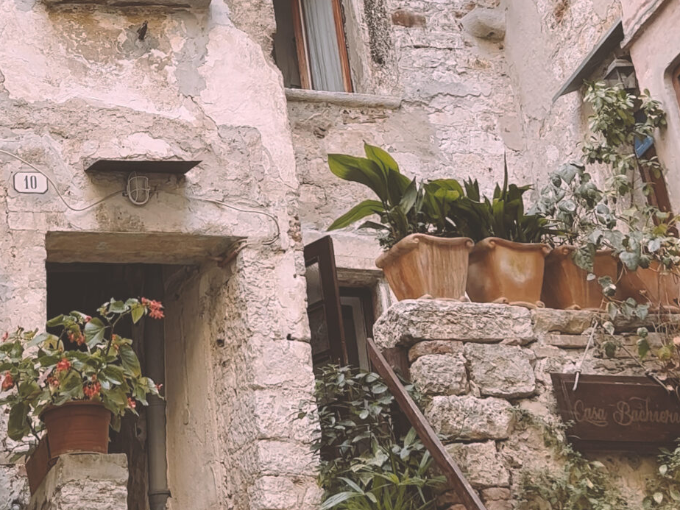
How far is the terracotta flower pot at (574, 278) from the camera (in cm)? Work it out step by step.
Edges: (564, 247), (564, 309)
Physical span ≈ 28.1 cm
Span in the image = 309 - 247 = 62 px
Focal length ≈ 1510 px
Distance from the camera = focal length * physical span / span in the image = 1510 * 28.1 / 62 = 684.4 cm
